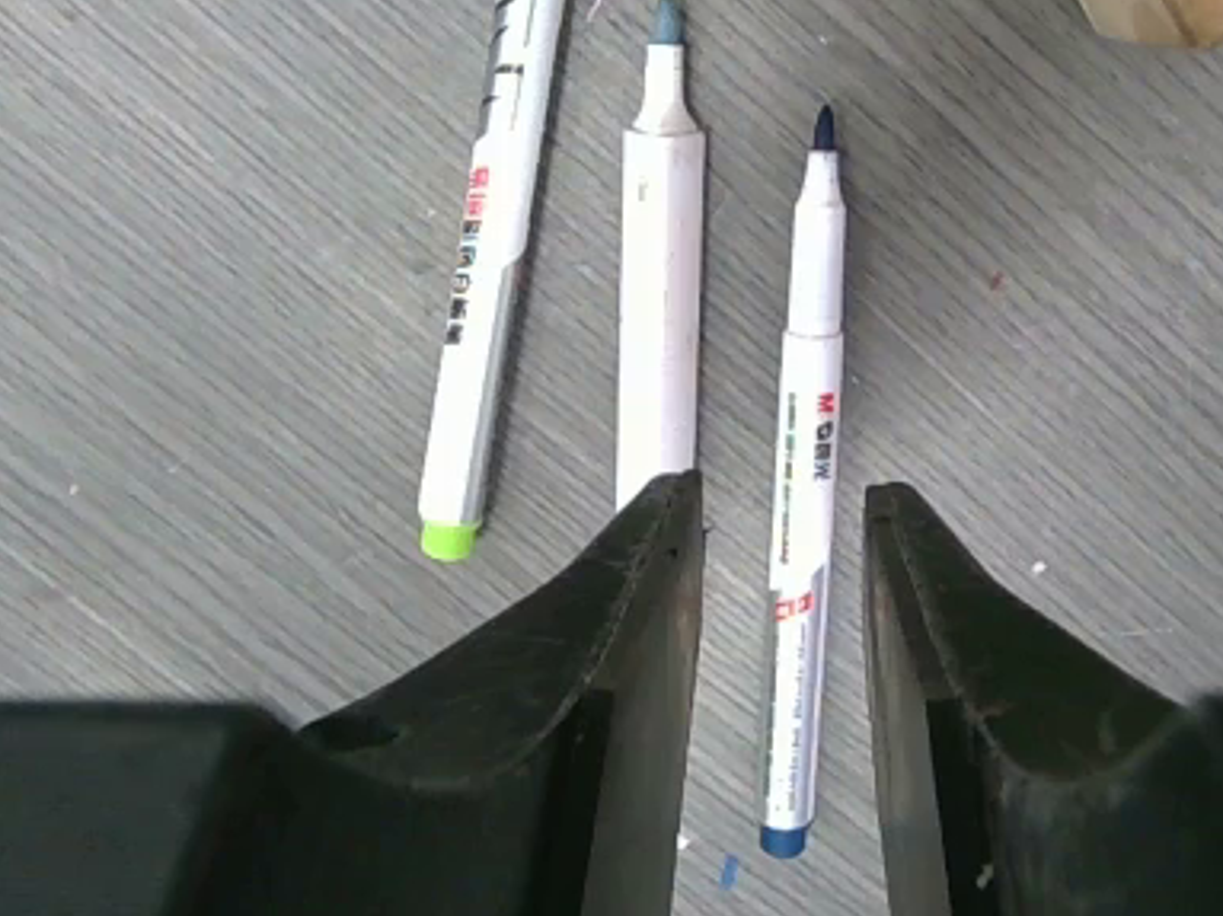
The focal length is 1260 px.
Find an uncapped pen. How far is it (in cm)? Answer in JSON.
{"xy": [809, 378], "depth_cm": 20.2}
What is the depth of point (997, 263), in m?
0.206
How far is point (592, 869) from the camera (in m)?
0.075
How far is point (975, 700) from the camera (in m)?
0.080
